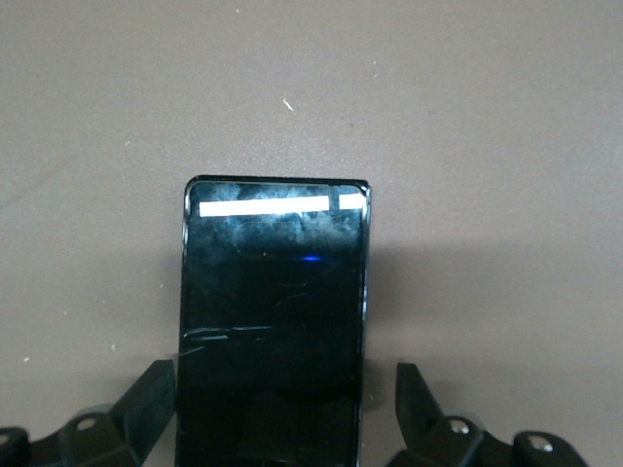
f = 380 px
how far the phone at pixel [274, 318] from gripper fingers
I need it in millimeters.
40 millimeters.
